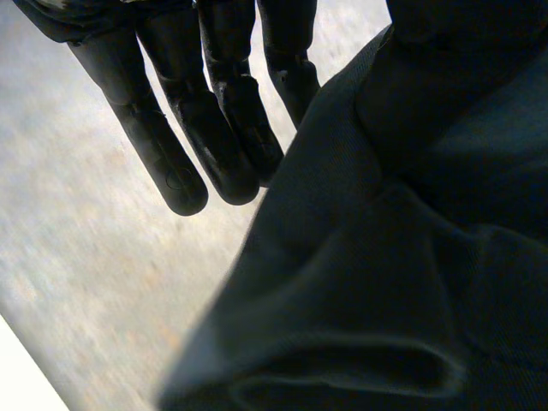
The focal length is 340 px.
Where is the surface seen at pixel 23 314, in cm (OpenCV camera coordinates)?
(-58.8, 24.9, 78.0)

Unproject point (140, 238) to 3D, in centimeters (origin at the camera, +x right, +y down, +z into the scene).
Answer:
(-32.6, 7.3, 81.5)

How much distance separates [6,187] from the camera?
867 mm

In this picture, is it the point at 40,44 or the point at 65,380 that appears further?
the point at 40,44

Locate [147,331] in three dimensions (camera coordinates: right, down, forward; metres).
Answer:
(-0.284, 0.276, 0.747)

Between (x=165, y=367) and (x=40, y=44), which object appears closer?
(x=165, y=367)

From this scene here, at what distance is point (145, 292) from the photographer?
775 mm

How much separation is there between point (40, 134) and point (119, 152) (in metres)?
0.237

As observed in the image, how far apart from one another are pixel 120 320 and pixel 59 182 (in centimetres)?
39.8

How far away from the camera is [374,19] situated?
94.7 centimetres

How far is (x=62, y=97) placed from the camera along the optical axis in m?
0.936

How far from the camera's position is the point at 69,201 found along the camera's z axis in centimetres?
85.1

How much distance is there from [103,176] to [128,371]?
475mm

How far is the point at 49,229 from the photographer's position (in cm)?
83.3

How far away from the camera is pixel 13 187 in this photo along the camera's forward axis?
0.867 metres

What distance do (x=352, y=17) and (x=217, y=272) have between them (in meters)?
0.799

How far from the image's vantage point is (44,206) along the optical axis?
850 millimetres

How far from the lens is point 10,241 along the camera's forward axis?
0.829 meters

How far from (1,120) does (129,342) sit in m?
0.718
